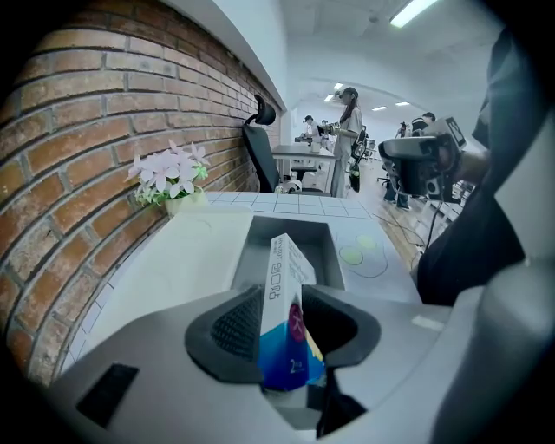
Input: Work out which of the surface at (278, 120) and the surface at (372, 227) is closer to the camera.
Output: the surface at (372, 227)
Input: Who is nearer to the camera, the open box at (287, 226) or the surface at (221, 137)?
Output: the open box at (287, 226)
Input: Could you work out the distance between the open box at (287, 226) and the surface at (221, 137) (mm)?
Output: about 629 mm
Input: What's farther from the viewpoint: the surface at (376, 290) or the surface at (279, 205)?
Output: the surface at (279, 205)
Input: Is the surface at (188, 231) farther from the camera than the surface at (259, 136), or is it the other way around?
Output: the surface at (259, 136)
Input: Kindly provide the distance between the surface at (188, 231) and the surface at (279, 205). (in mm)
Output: about 260 mm
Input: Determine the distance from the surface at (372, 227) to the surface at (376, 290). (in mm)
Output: about 180 mm
